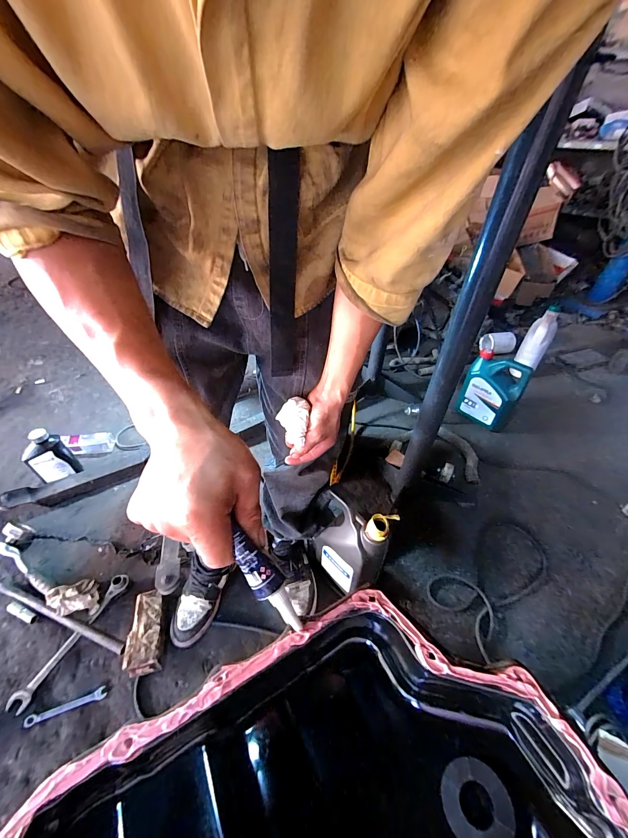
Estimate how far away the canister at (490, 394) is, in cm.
130.6
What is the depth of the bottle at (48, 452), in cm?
96.9
